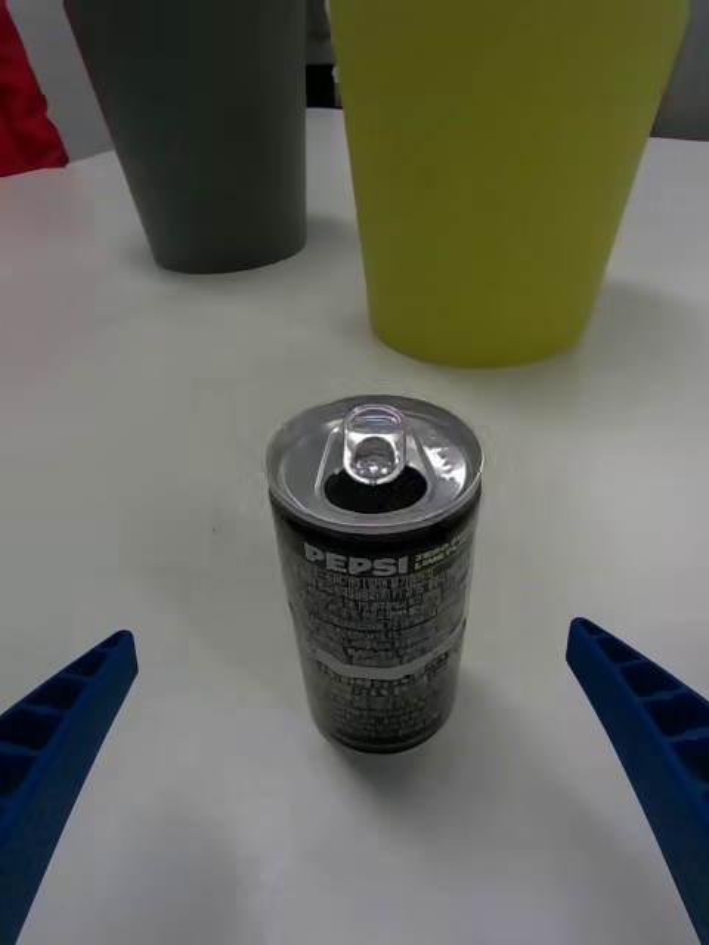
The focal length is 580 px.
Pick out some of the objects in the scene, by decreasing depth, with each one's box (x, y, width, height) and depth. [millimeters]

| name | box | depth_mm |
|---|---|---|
| dark gray cup | [65, 0, 241, 273] | 443 |
| yellow plastic cup | [331, 0, 357, 366] | 283 |

